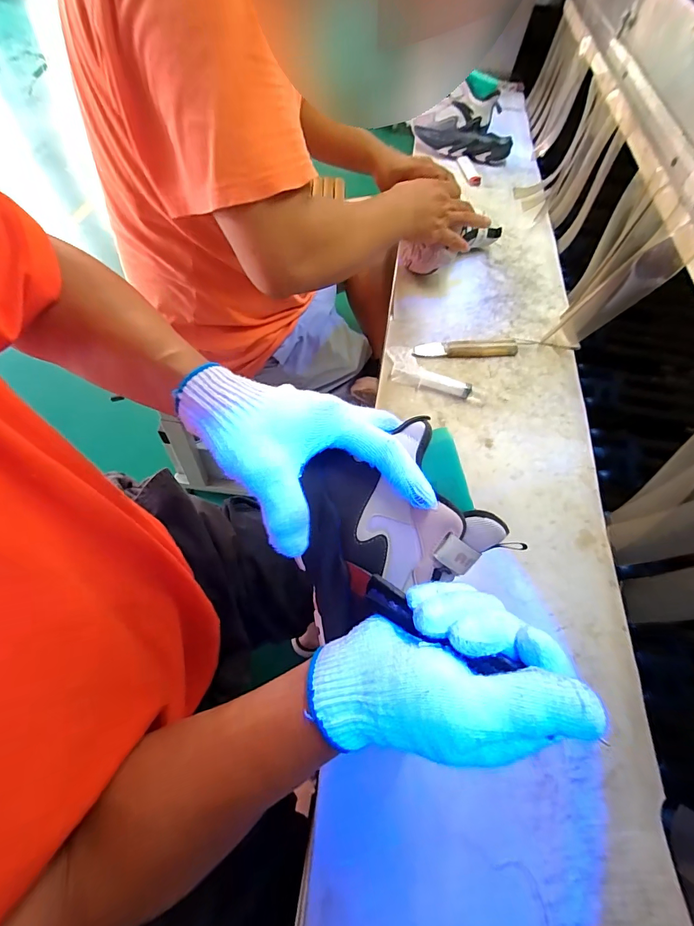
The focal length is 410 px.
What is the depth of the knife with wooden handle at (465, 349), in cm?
61.5
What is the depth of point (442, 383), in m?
0.558
